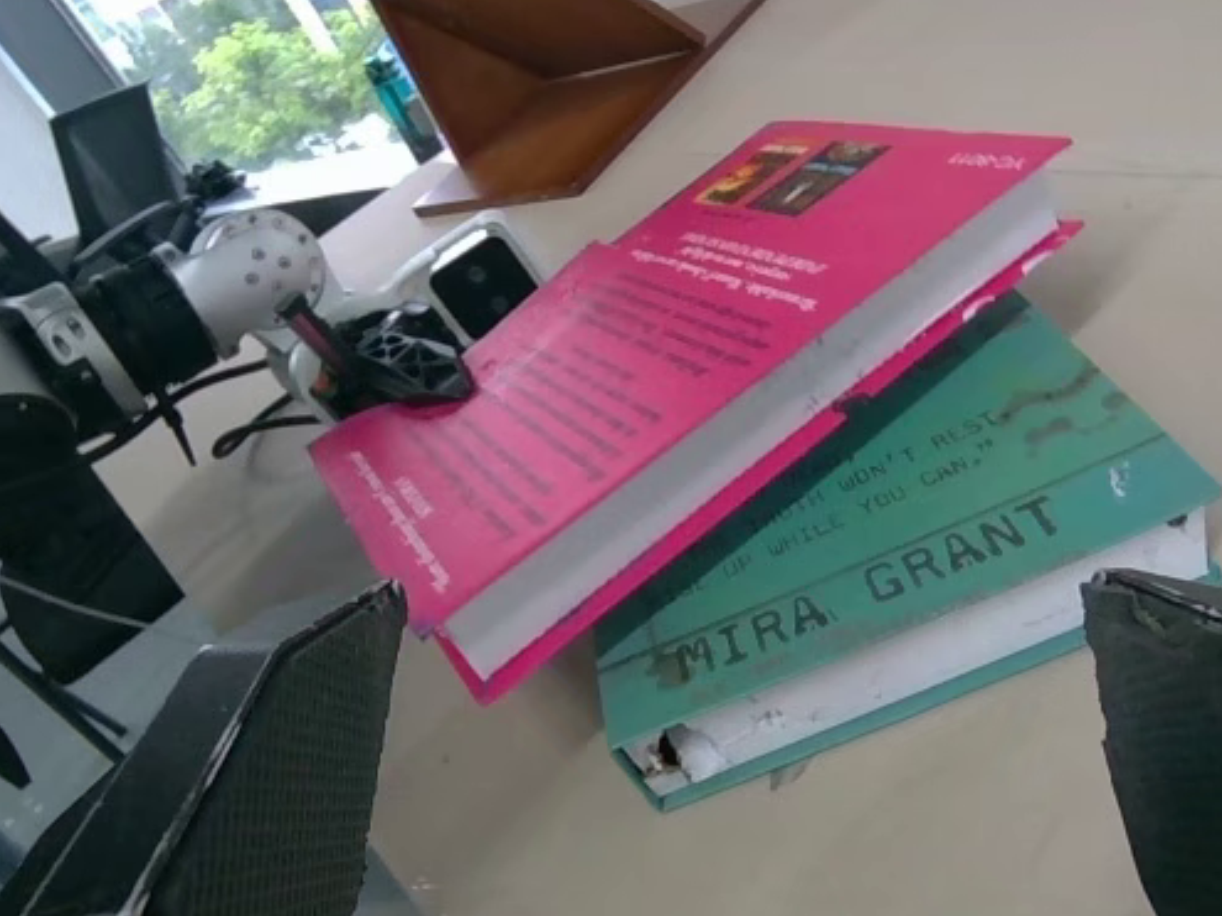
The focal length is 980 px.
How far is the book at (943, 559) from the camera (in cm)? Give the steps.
Real span: about 16.5 cm
Edge pixels: (644, 786), (1140, 411)
Span in pixels = sqrt((1140 - 644)^2 + (786 - 411)^2) = 622 px
Distance from the camera = focal length * real span / span in pixels = 980 * 16.5 / 622 = 26.0 cm
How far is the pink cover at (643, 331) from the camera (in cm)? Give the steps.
Real span: about 22.5 cm
Edge pixels: (365, 544), (909, 129)
Span in pixels = sqrt((909 - 365)^2 + (544 - 129)^2) = 684 px
Distance from the camera = focal length * real span / span in pixels = 980 * 22.5 / 684 = 32.2 cm
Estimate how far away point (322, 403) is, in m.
0.396
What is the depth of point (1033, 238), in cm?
28.4
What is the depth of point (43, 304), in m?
0.415
